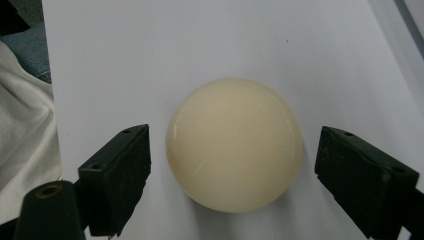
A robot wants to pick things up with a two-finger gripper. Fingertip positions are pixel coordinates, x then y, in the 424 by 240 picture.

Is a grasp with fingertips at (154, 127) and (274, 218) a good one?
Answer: Yes

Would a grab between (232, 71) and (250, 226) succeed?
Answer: Yes

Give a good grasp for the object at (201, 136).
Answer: [[163, 113], [302, 179]]

